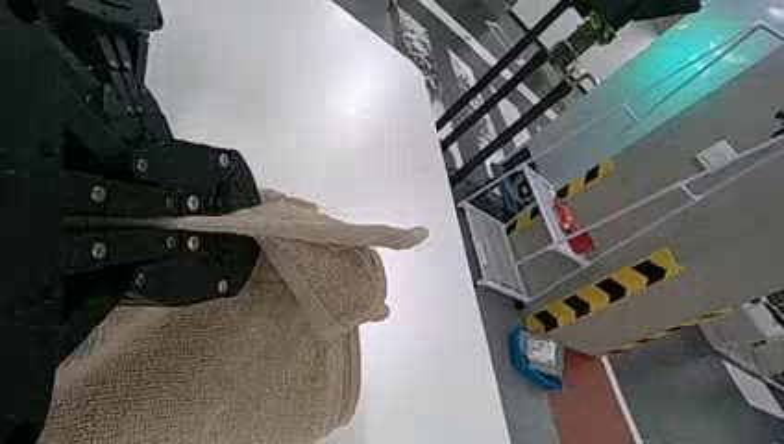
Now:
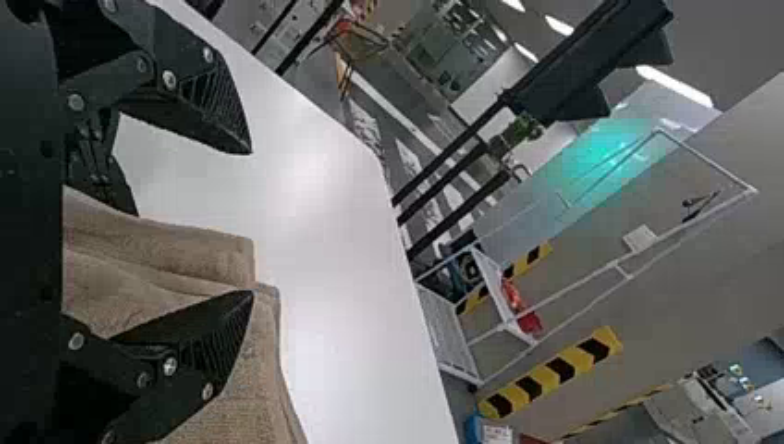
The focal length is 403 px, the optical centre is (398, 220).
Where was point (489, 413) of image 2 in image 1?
[534, 327]
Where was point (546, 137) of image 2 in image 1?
[620, 40]
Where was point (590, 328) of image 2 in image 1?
[648, 250]
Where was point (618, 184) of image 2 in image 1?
[700, 92]
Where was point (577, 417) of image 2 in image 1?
[626, 335]
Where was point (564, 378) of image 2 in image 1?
[614, 298]
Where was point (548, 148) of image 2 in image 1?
[621, 53]
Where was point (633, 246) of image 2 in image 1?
[707, 165]
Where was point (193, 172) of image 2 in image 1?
[230, 103]
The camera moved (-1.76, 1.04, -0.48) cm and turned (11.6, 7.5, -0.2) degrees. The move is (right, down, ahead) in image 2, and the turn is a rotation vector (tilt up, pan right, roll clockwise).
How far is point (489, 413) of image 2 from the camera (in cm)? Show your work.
Same point in image 1: (534, 327)
Lens distortion: small
Corrected for the turn = (534, 327) rotated by (-11.6, -7.5, 0.2) degrees = (485, 415)
Shift in x = 485 - 489 = -4 px, too small to triangulate
Estimated depth ≈ 212.7 cm
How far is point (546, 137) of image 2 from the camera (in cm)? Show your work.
Same point in image 1: (620, 40)
Lens distortion: small
Corrected for the turn = (620, 40) rotated by (-11.6, -7.5, 0.2) degrees = (545, 139)
Shift in y = 139 - 137 = 2 px, too small to triangulate
Estimated depth ≈ 971.0 cm
